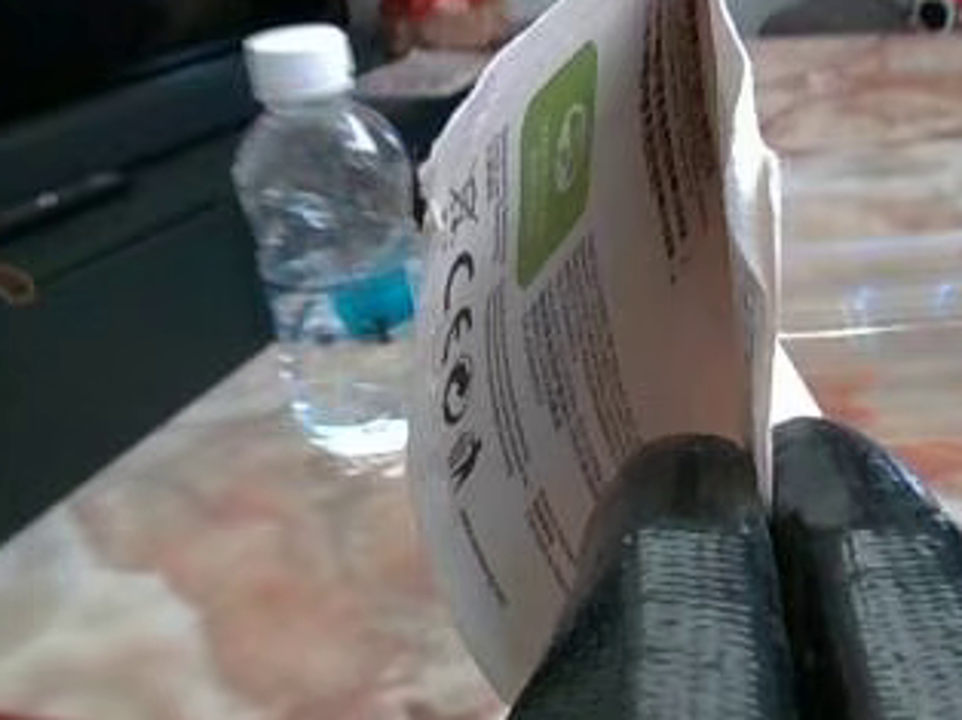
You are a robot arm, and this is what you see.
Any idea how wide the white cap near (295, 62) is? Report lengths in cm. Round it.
3 centimetres
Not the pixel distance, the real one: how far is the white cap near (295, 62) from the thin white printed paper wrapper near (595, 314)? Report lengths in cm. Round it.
28 centimetres
